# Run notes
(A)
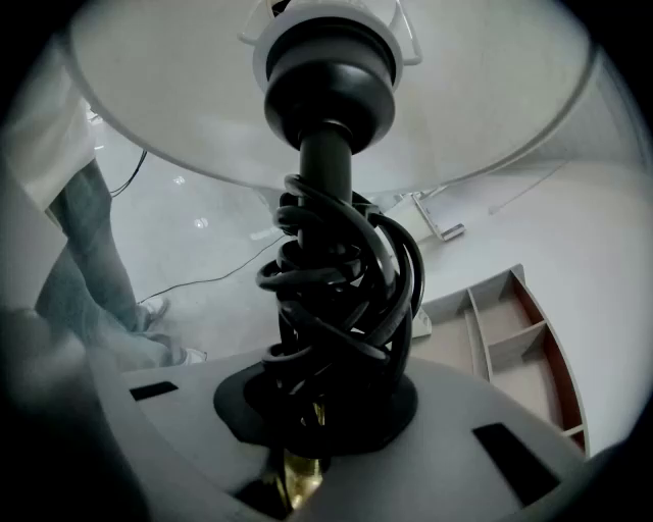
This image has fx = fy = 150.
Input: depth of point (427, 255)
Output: around 53.0 inches
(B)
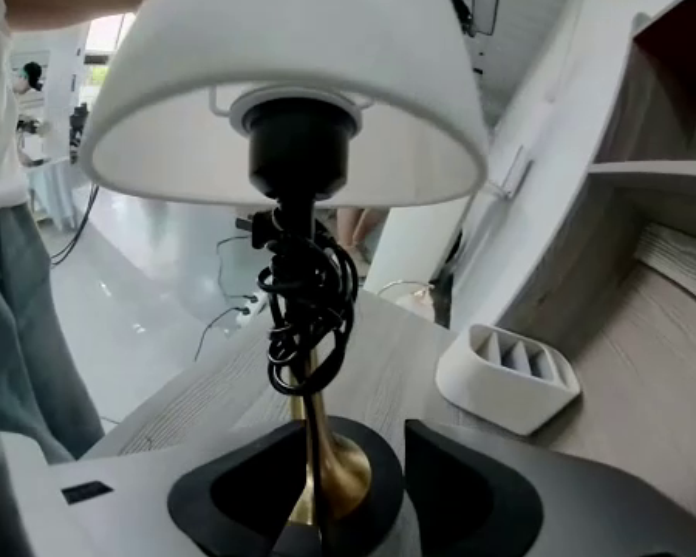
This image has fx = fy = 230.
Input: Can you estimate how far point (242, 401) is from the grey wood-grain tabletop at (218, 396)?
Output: around 1.0 inches
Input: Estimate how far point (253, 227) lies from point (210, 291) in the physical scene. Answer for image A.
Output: around 21.5 inches
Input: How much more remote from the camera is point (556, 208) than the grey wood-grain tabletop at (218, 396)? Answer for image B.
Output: around 11.1 inches
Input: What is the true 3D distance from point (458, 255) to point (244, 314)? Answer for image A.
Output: around 63.2 inches
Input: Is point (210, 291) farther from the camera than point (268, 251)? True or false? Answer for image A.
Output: false
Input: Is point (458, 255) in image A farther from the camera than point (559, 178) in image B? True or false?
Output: true
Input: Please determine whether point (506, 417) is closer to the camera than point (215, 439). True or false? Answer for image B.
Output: false
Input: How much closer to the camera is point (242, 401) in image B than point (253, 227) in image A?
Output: 34.6 inches
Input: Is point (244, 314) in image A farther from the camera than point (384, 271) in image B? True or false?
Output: false
